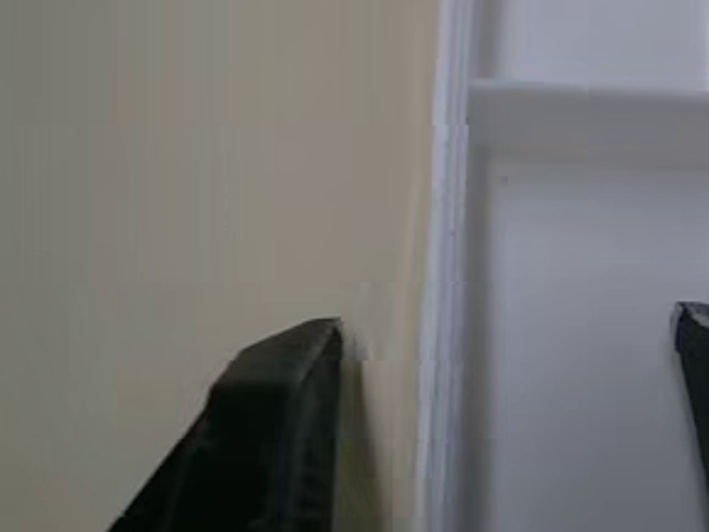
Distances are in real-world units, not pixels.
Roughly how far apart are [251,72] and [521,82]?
1.39 inches

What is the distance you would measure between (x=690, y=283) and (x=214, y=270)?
2.27 inches

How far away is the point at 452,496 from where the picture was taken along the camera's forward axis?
105mm

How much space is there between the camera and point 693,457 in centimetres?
10.5

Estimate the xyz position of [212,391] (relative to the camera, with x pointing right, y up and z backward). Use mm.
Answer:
(-12, -11, -85)

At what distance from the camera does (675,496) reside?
104 millimetres

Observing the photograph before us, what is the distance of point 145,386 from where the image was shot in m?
0.116

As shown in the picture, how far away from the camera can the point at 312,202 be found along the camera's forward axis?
0.397 ft

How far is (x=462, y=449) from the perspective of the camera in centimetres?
10.7

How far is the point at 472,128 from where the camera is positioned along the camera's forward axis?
12.1cm

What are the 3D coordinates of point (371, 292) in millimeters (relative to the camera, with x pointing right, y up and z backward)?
(2, -3, -116)

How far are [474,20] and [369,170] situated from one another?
0.083 ft

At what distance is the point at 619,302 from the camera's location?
0.113 metres

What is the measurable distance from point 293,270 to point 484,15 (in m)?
0.043

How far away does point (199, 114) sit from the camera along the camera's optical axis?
0.415ft

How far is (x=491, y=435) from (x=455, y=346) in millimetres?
11

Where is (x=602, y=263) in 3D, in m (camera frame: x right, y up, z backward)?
(0.030, 0.000, -0.115)

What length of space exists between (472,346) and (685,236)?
0.030 m
